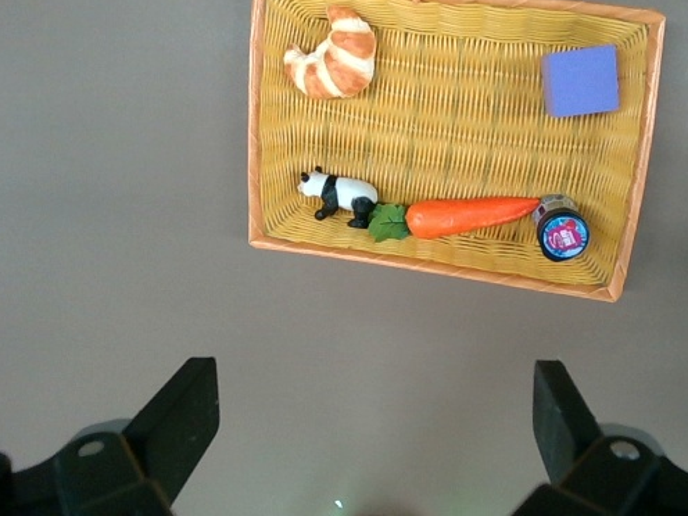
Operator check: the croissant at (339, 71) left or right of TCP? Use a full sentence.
For alignment with the croissant at (339, 71), the direction of travel is left.
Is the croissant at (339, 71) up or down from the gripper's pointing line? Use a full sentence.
To aim directly at the croissant at (339, 71), the end effector must shift, in its own frame, up.
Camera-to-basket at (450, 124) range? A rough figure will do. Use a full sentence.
The camera is separated from the basket at (450, 124) by 23 inches.
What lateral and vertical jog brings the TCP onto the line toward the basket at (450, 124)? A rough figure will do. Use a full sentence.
To point right at the basket at (450, 124), I need to shift 2 inches to the right and 4 inches up.
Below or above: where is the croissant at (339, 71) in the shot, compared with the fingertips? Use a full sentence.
The croissant at (339, 71) appears above the fingertips in the shot.
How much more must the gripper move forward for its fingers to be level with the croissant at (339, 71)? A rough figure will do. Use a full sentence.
To be level with the croissant at (339, 71), the gripper must still advance 16 inches.
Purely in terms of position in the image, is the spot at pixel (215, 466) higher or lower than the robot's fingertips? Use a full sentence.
The spot at pixel (215, 466) is lower in the image.
